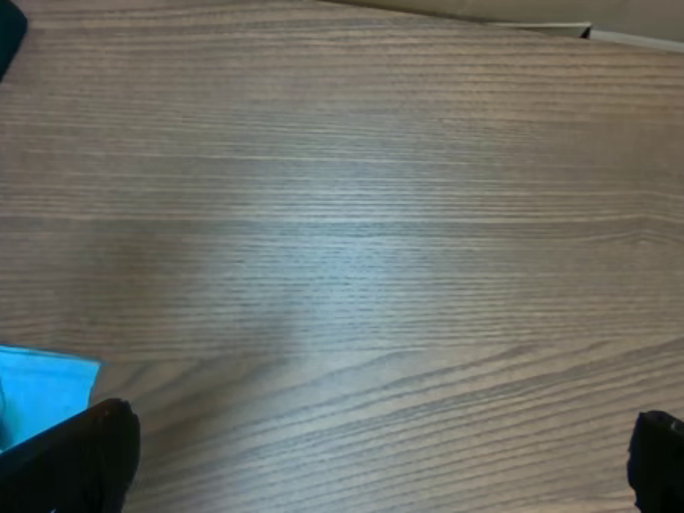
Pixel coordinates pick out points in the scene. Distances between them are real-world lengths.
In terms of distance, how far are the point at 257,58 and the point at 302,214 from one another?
0.114 metres

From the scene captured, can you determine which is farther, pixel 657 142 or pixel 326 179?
pixel 657 142

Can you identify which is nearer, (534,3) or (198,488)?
(198,488)

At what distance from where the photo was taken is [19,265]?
329 millimetres

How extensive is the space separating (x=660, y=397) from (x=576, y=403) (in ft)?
0.272

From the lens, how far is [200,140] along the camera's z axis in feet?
1.164

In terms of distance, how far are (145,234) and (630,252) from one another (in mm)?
375

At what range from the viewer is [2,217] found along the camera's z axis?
0.329m

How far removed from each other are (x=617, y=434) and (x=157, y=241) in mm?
378

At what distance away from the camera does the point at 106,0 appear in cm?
35.0

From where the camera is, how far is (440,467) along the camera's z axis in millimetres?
369

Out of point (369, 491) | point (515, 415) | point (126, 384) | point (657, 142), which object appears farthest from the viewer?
point (657, 142)

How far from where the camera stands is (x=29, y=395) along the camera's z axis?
0.321 meters

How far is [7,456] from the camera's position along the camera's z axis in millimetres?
75

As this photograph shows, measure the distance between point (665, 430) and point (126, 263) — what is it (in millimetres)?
321

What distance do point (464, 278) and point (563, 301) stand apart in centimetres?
8.8

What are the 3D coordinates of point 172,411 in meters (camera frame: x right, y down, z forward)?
(-0.106, 0.098, 0.339)

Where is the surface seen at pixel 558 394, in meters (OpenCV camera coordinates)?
(0.169, 0.108, 0.392)

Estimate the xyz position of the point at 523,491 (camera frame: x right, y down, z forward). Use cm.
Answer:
(13.7, 17.7, 38.0)

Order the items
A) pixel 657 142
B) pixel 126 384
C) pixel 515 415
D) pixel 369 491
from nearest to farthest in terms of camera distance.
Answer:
pixel 126 384, pixel 369 491, pixel 515 415, pixel 657 142

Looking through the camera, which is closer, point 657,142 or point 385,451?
point 385,451

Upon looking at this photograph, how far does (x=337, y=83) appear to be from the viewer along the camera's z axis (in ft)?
1.236

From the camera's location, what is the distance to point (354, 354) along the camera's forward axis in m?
0.364
